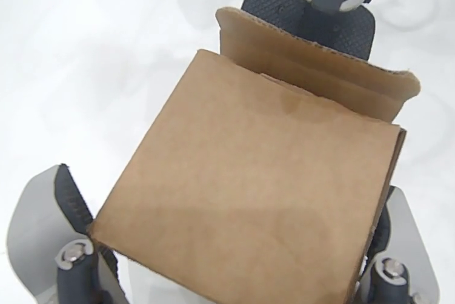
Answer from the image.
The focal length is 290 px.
The estimated width of the carton seen at 257,206 is 8.1 cm.
The carton seen at 257,206 appears at a camera distance of 8.8 cm.
